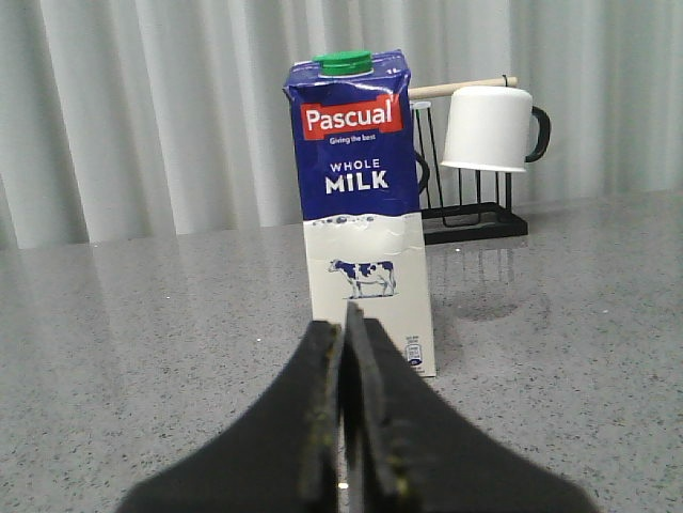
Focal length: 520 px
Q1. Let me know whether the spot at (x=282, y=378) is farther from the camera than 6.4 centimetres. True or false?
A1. True

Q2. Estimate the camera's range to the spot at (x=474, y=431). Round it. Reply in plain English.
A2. The camera is separated from the spot at (x=474, y=431) by 7 centimetres.

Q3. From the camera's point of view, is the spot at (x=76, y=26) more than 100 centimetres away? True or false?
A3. False

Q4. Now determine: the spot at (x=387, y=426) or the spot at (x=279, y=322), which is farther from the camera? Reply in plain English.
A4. When the spot at (x=387, y=426) and the spot at (x=279, y=322) are compared by camera distance, the farther is the spot at (x=279, y=322).

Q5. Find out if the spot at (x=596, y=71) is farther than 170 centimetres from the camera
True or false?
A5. False

